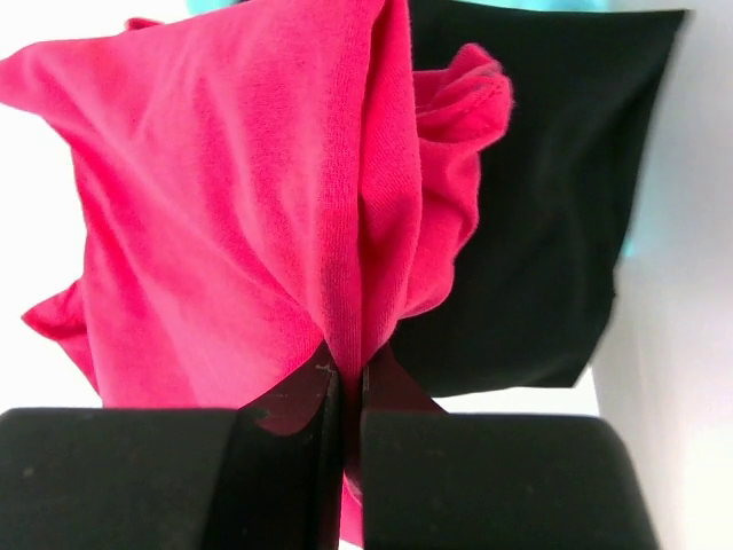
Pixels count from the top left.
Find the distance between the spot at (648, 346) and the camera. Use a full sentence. The image puts the spot at (648, 346) at a depth of 294 mm.
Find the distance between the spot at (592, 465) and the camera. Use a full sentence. The image puts the spot at (592, 465) at a depth of 31 mm.
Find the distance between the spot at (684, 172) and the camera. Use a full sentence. The image puts the spot at (684, 172) at a depth of 229 mm.
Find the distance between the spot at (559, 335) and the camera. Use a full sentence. The image puts the spot at (559, 335) at a depth of 227 mm.
